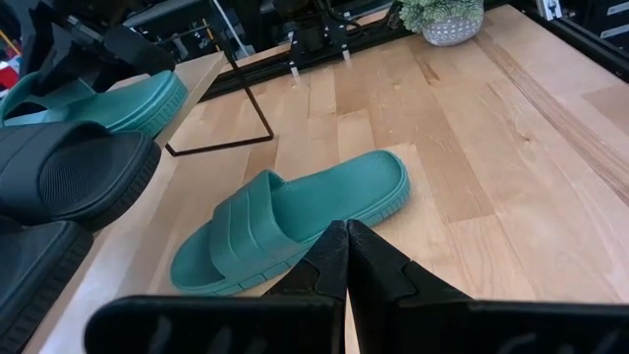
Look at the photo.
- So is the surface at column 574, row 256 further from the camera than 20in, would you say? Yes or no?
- no
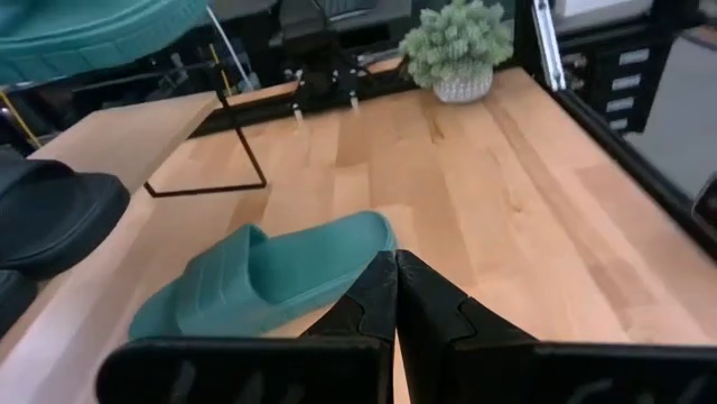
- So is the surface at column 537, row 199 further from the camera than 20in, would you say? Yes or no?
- no
